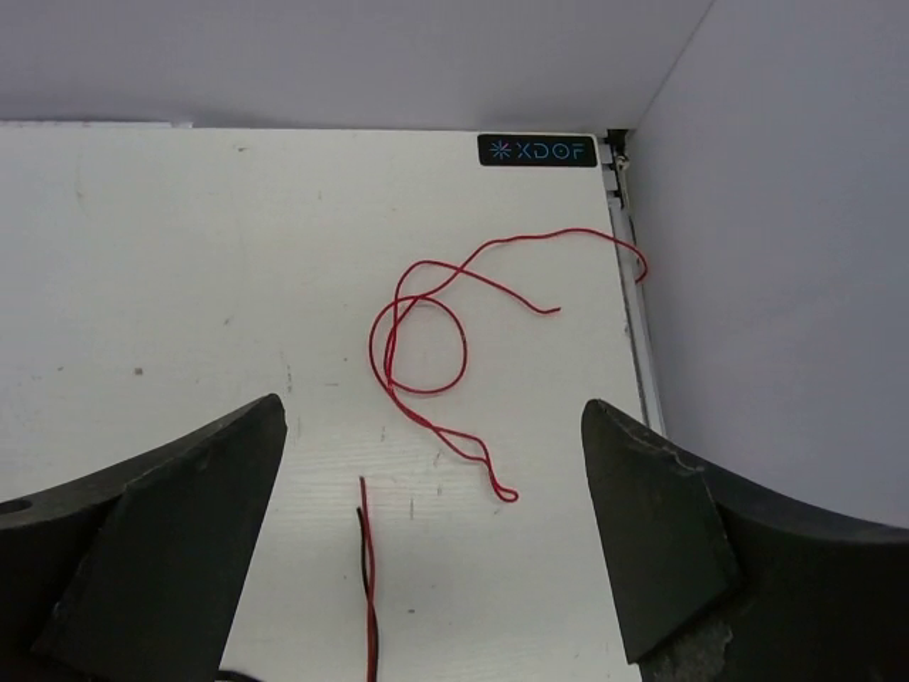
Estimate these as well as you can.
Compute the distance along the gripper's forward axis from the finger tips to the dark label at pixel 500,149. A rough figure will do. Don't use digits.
Thirty-eight centimetres
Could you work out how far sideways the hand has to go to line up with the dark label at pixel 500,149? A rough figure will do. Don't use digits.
Right: five centimetres
